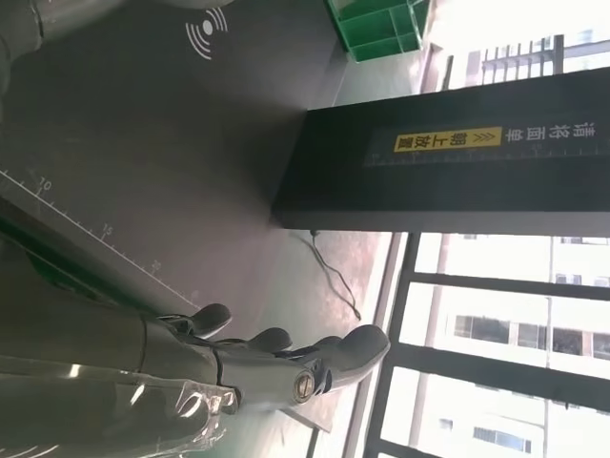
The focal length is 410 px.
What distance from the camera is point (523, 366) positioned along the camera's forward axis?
9.163 feet

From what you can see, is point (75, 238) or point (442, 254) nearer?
point (75, 238)

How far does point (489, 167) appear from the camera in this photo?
0.351 metres

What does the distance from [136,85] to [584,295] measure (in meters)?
3.413

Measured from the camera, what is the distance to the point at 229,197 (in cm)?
37.2

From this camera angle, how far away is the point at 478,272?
3.312m

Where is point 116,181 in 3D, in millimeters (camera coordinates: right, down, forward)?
(-126, -32, 267)

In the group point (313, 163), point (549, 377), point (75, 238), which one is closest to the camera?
point (75, 238)

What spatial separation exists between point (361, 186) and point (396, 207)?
46mm

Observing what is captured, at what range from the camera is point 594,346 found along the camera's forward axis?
2.772 meters

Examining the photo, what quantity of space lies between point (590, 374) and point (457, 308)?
0.876 meters

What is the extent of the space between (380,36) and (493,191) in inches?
15.34

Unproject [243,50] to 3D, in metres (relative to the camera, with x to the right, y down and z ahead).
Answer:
(-0.059, -0.169, 0.387)

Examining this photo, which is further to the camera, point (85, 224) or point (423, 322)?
point (423, 322)

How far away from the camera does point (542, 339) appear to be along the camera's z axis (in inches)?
113.99

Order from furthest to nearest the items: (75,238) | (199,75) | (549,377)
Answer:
1. (549,377)
2. (199,75)
3. (75,238)

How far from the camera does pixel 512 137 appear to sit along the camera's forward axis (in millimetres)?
356

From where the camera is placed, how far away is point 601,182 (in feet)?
0.991

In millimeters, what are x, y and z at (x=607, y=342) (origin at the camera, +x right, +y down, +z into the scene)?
(1950, 732, 2762)

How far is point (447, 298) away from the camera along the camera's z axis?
327.7 centimetres

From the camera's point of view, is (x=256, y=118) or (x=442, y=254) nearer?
(x=256, y=118)

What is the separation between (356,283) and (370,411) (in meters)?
2.581

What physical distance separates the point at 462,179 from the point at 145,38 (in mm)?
274
